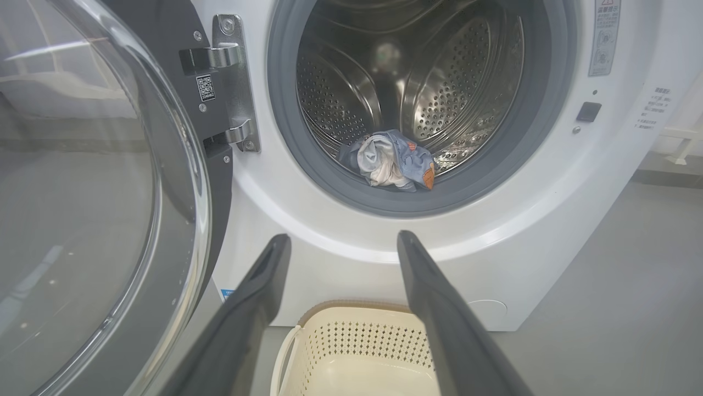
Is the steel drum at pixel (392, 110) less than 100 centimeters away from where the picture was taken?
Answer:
yes
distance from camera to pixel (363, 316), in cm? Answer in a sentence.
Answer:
I'd say 45 centimeters.
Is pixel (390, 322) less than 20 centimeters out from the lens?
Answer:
no
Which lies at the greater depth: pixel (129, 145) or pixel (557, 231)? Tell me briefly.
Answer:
Pixel (557, 231), by depth.
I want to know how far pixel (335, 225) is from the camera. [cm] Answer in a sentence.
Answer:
It's 39 centimeters away.
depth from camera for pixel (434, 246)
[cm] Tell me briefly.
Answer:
Looks like 41 centimeters.
